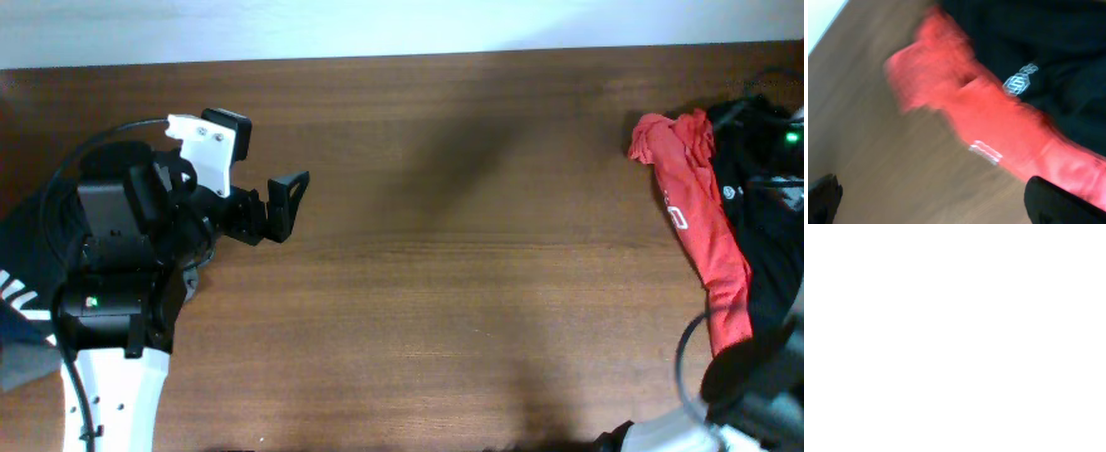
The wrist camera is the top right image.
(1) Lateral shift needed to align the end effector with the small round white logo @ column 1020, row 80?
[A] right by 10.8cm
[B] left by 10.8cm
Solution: [A] right by 10.8cm
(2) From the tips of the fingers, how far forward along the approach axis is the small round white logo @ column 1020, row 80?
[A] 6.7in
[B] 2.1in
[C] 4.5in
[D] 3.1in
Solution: [A] 6.7in
